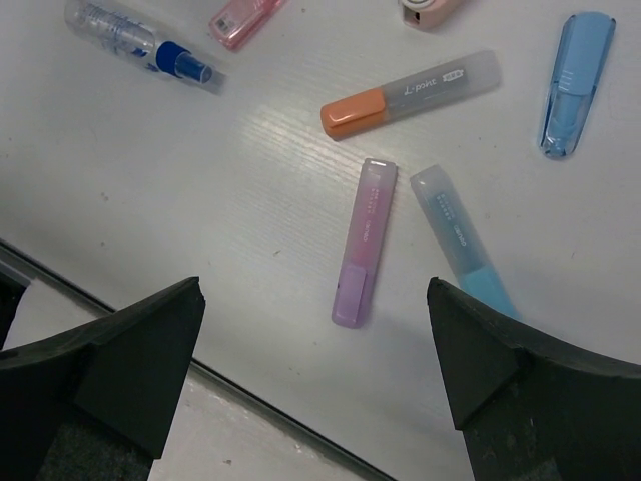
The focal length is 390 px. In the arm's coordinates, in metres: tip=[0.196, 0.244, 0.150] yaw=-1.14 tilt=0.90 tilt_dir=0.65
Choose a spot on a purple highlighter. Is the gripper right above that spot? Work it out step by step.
Purple highlighter: pixel (363, 246)
Spot straight below the gripper: (371, 265)
Offset right in the picture ≈ -0.006 m
Offset up in the picture ≈ 0.014 m
Picture right, in the arm's axes = (cos(yaw), sin(yaw)) = (cos(-1.14), sin(-1.14)) = (0.418, -0.909)
Picture up, in the arm's axes = (-sin(yaw), cos(yaw)) = (0.909, 0.418)
Move = offset right × picture right + offset up × picture up = -0.006 × (0.418, -0.909) + 0.014 × (0.909, 0.418) = (0.010, 0.011) m
New position = tip + move = (0.196, 0.244) + (0.010, 0.011) = (0.206, 0.255) m
Distance to move = √(0.010² + 0.011²) = 0.015 m
Lined up (within 0.02 m)? 0.015 < 0.02, so yes
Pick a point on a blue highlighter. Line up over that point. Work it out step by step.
Blue highlighter: pixel (461, 241)
Spot straight below the gripper: (371, 265)
Offset right in the picture ≈ 0.058 m
Offset up in the picture ≈ 0.016 m
Picture right, in the arm's axes = (cos(yaw), sin(yaw)) = (cos(-1.14), sin(-1.14)) = (0.418, -0.909)
Picture up, in the arm's axes = (-sin(yaw), cos(yaw)) = (0.909, 0.418)
Move = offset right × picture right + offset up × picture up = 0.058 × (0.418, -0.909) + 0.016 × (0.909, 0.418) = (0.039, -0.046) m
New position = tip + move = (0.196, 0.244) + (0.039, -0.046) = (0.235, 0.198) m
Distance to move = √(0.039² + (-0.046)²) = 0.060 m
Lined up before the move (within 0.02 m)? 0.060 ≥ 0.02, so no
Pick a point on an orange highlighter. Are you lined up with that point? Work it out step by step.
Orange highlighter: pixel (411, 93)
Spot straight below the gripper: (371, 265)
Offset right in the picture ≈ 0.027 m
Offset up in the picture ≈ 0.113 m
Picture right, in the arm's axes = (cos(yaw), sin(yaw)) = (cos(-1.14), sin(-1.14)) = (0.418, -0.909)
Picture up, in the arm's axes = (-sin(yaw), cos(yaw)) = (0.909, 0.418)
Move = offset right × picture right + offset up × picture up = 0.027 × (0.418, -0.909) + 0.113 × (0.909, 0.418) = (0.114, 0.023) m
New position = tip + move = (0.196, 0.244) + (0.114, 0.023) = (0.310, 0.267) m
Distance to move = √(0.114² + 0.023²) = 0.116 m
Lined up (within 0.02 m)? 0.116 ≥ 0.02, so no
